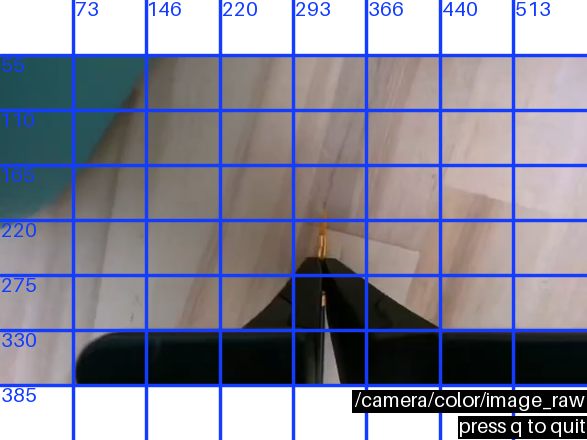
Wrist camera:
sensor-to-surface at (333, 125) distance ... 9 cm.
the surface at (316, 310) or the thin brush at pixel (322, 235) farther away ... The thin brush at pixel (322, 235).
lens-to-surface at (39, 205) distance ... 8 cm.
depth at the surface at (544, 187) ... 10 cm.
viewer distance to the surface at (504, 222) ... 10 cm.
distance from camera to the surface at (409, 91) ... 9 cm.
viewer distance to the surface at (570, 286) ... 10 cm.
